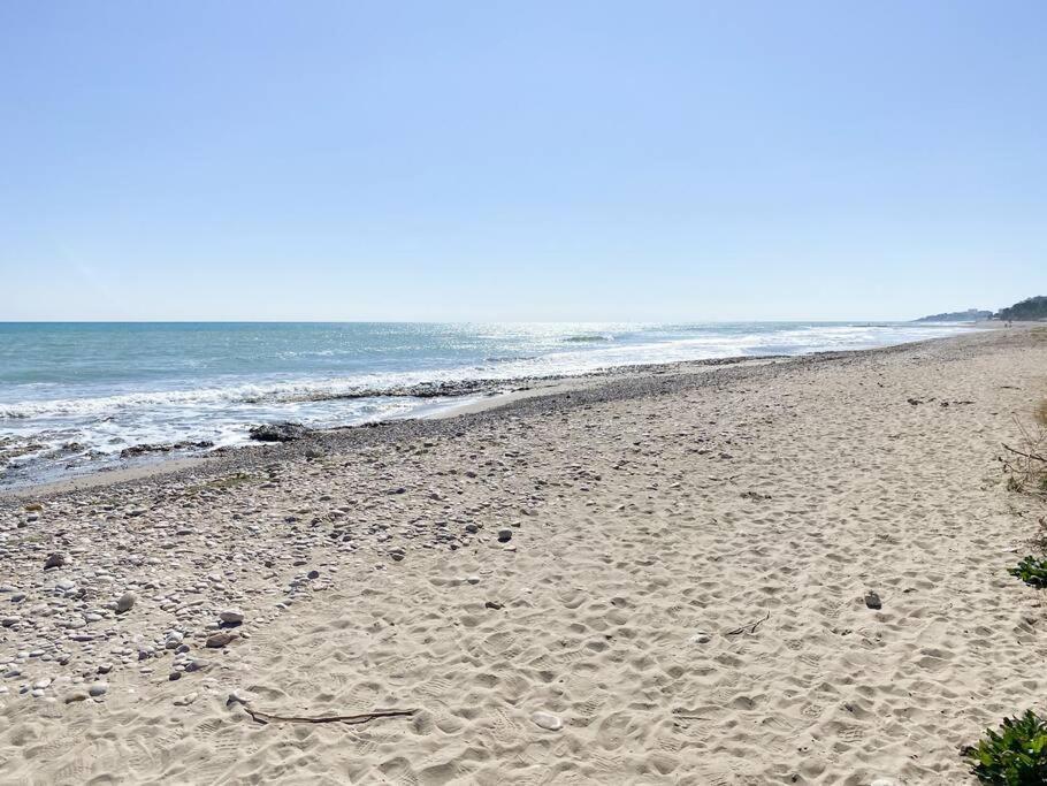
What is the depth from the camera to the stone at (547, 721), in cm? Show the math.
Opposite edges: (530, 716), (563, 726)
Physical size across the view ≈ 24.3 cm
Apparent size = √((563 − 530)² + (726 − 716)²) = 34 px
Focal length ≈ 580 px
Depth = focal length × physical size ÷ apparent size = 580 × 24.3 ÷ 34 = 414.5 cm
